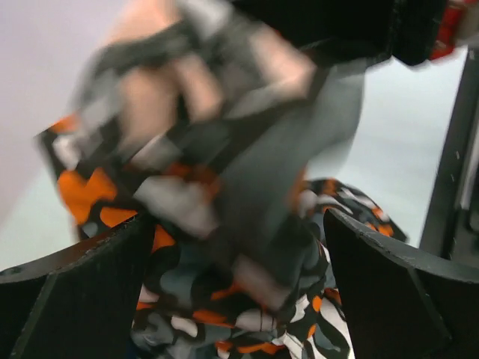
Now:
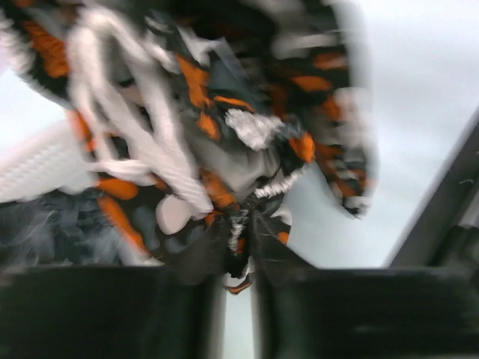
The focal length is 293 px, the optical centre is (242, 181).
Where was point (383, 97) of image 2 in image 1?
[383, 131]
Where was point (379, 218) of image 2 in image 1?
[406, 215]
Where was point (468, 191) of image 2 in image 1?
[457, 185]
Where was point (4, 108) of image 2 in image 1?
hidden
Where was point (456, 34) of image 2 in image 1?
[419, 82]
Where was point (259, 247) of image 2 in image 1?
on the gripper
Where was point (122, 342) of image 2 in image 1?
on the gripper
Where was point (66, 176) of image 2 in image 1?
hidden
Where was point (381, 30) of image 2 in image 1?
[368, 84]
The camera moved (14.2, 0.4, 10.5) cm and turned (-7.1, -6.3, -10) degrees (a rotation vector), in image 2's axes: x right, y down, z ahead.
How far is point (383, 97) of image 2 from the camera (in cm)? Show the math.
In image 1: (383, 131)
Lens distortion: small
Corrected for the turn = (383, 131) rotated by (7.1, 6.3, 10) degrees = (440, 119)
Parallax in x = 440 - 383 = 57 px
Pixels from centre = 440 - 242 = 198 px
Depth = (focal length * move right - pixels from centre * move ahead) / parallax = (293 * 14.2 - 198 * 10.5) / 57 = (4160.6 - 2079) / 57 = 2081.6 / 57 = 36.5 cm
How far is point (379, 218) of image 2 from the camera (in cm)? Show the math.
In image 1: (406, 215)
Lens distortion: small
Corrected for the turn = (406, 215) rotated by (7.1, 6.3, 10) degrees = (443, 212)
Parallax in x = 443 - 379 = 64 px
Pixels from centre = 443 - 242 = 201 px
Depth = (focal length * move right - pixels from centre * move ahead) / parallax = (293 * 14.2 - 201 * 10.5) / 64 = (4160.6 - 2110.5) / 64 = 2050.1 / 64 = 32.0 cm
